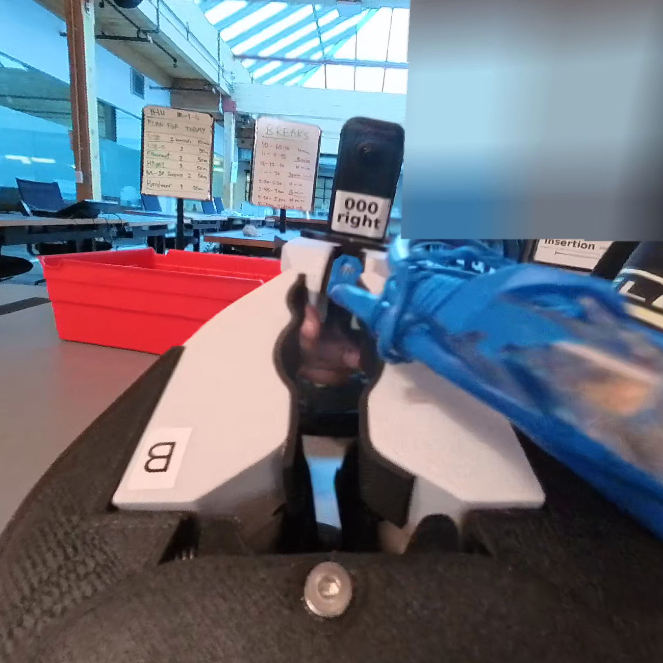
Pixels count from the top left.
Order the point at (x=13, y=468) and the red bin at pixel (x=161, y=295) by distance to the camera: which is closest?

The point at (x=13, y=468).

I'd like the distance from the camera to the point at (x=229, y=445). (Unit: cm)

7.3 cm.

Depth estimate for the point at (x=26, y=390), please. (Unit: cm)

37.7 cm.

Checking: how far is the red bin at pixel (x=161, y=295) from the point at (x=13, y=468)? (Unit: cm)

22.6 cm.

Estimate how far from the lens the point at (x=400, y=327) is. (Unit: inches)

3.2 in.

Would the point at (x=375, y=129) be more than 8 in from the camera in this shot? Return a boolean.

True

